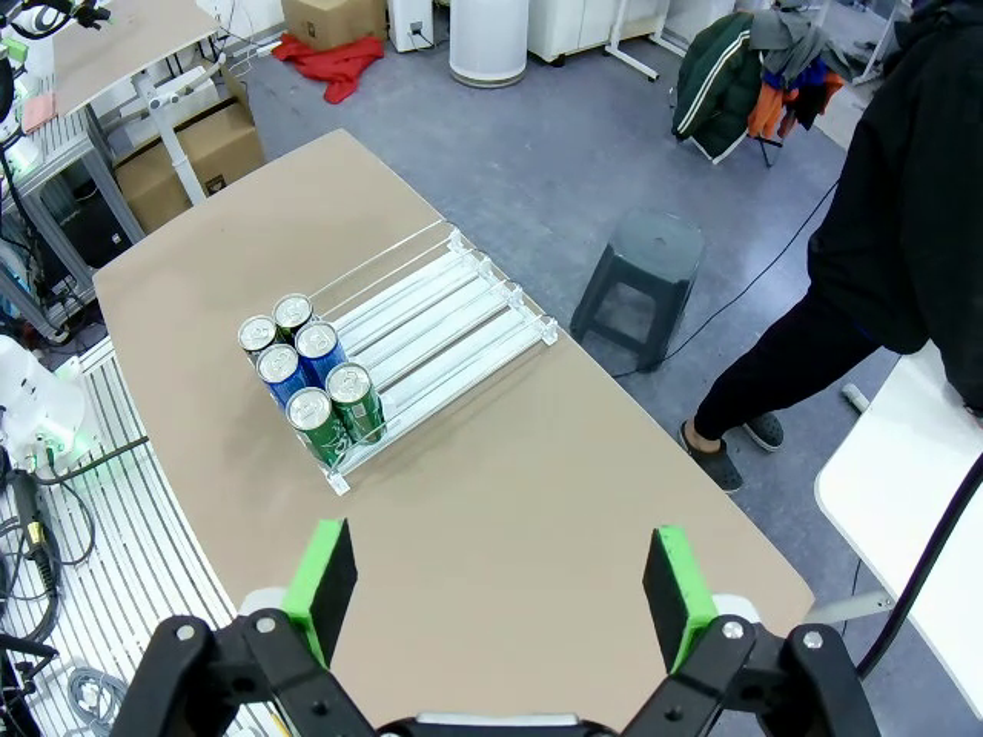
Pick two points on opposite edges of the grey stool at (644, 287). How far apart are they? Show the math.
Physical size ≈ 28.9 cm
Edge pixels: (596, 264), (685, 306)
Apparent size = √((685 − 596)² + (306 − 264)²) = 98 px
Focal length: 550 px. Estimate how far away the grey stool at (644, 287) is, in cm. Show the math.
Distance from the camera = focal length × physical size ÷ apparent size = 550 × 28.9 ÷ 98 = 162.2 cm
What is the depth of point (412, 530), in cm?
66.5
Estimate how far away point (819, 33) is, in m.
1.55
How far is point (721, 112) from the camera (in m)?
2.00
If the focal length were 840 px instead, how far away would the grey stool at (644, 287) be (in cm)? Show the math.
Distance from the camera = focal length × physical size ÷ apparent size = 840 × 28.9 ÷ 98 = 247.7 cm
